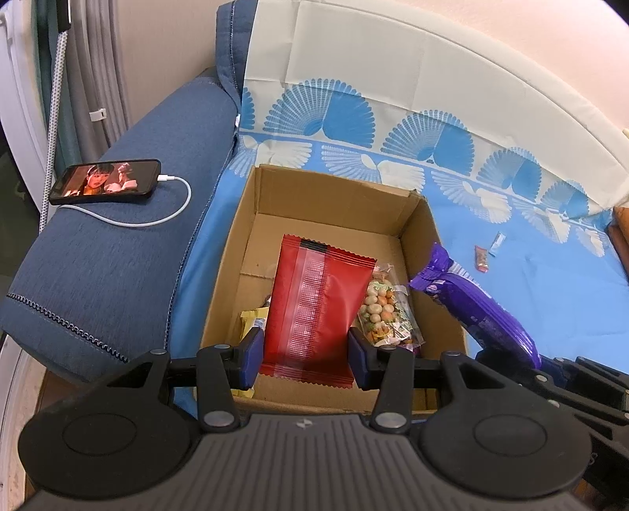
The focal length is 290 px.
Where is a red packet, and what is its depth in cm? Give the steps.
Pixel: (319, 286)
Endpoints: (304, 381), (329, 246)
Span in pixels = √((329 − 304)² + (381 − 246)²) = 137 px
Real span ≈ 7.4 cm
Distance from the camera = focal length × real span / span in pixels = 290 × 7.4 / 137 = 15.7 cm
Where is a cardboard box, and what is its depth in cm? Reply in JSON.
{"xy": [387, 224], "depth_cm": 49.8}
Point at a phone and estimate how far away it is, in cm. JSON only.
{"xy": [129, 180], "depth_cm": 31.1}
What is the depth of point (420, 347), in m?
0.38
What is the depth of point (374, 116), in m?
0.64
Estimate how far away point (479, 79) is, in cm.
53.8
